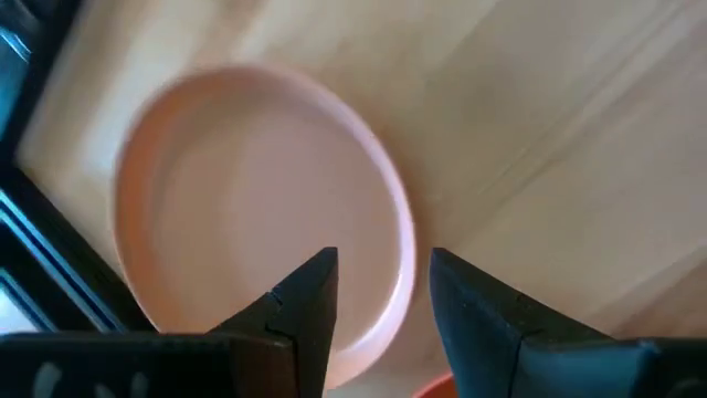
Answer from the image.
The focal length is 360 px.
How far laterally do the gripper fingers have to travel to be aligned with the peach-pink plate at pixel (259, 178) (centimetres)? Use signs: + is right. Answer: -6.7
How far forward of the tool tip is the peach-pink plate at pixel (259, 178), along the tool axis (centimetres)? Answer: 10.4
